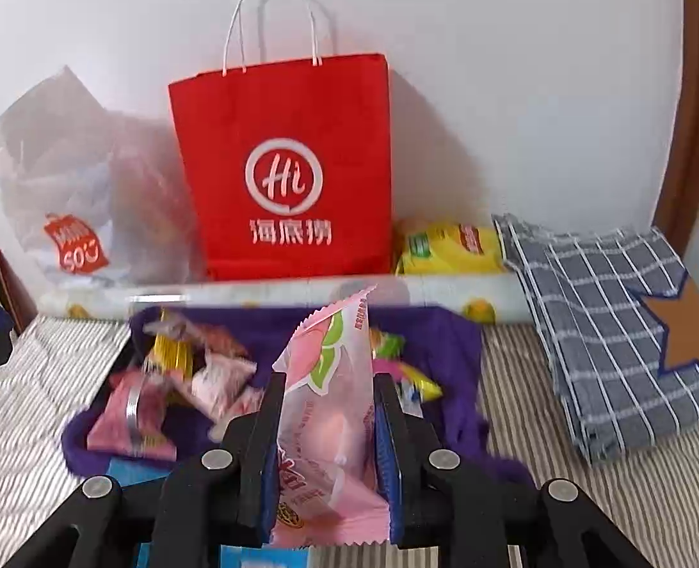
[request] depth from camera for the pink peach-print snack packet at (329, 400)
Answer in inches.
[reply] 4.0 in.
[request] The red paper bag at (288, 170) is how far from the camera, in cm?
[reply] 38.9 cm.
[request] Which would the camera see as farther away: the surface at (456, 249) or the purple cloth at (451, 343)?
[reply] The surface at (456, 249).
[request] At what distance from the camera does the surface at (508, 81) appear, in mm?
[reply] 412 mm.
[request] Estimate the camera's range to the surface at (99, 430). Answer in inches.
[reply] 10.3 in.
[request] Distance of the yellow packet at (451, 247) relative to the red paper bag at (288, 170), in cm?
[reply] 21.7 cm.
